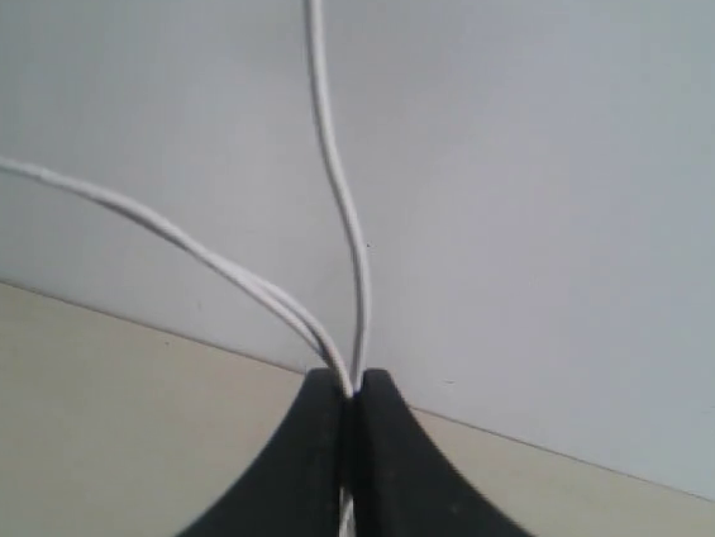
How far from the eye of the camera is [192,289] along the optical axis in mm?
602

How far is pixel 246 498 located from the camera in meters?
0.075

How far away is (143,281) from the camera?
61.9 cm

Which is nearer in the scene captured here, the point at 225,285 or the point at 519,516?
the point at 519,516

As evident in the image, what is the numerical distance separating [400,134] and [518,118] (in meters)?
0.082

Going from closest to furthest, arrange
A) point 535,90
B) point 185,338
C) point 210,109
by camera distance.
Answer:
point 535,90 < point 210,109 < point 185,338

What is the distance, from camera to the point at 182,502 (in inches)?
19.70

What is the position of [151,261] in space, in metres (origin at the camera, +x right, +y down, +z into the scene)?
(-0.199, -0.007, 0.600)

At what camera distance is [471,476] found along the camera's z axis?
1.792 ft

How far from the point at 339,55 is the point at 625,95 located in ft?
0.610

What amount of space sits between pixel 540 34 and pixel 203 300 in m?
0.388

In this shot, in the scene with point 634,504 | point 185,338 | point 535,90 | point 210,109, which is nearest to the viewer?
point 535,90

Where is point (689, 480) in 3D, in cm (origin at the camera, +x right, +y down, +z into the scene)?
(27.6, 17.6, 53.9)

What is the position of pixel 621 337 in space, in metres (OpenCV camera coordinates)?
(0.197, 0.051, 0.475)

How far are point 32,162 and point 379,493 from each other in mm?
601

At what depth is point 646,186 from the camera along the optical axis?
41.1 centimetres

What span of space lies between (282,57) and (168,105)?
11.4cm

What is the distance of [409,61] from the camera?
41.3 cm

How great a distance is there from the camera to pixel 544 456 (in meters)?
0.571

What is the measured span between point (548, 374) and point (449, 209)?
16.6cm

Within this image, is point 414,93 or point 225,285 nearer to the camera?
point 414,93

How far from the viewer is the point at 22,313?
2.137 ft
